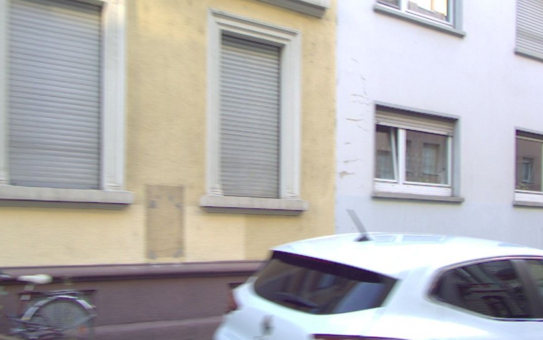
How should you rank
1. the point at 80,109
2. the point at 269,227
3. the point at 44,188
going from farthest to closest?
1. the point at 269,227
2. the point at 80,109
3. the point at 44,188

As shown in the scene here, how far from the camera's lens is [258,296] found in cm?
332

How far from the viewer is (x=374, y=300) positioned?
2848mm

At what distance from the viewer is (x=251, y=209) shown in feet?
22.0

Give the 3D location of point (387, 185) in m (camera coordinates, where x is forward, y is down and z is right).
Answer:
(8.37, 0.25, 1.78)

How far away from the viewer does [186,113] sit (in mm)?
6292

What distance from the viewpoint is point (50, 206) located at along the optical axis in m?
5.23

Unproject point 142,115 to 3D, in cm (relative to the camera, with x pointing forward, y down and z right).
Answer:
(594, -60, -149)

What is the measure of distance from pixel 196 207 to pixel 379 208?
3.12 metres

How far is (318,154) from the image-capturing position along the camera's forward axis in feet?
24.5

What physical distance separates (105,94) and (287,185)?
8.72 feet

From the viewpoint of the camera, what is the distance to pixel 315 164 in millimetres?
7416

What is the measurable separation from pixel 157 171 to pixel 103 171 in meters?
0.66

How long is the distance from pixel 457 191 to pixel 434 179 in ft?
1.57

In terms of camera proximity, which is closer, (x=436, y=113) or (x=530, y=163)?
(x=436, y=113)

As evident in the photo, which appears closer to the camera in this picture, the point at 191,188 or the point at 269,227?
the point at 191,188

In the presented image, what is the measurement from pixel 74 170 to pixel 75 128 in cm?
45

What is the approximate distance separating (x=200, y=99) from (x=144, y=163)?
1061 millimetres

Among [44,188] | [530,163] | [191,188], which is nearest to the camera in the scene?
[44,188]

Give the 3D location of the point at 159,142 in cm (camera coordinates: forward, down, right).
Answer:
(602, -31, -131)

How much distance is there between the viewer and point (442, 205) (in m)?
8.93

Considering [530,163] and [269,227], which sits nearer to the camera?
[269,227]

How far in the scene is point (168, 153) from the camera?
6.06m
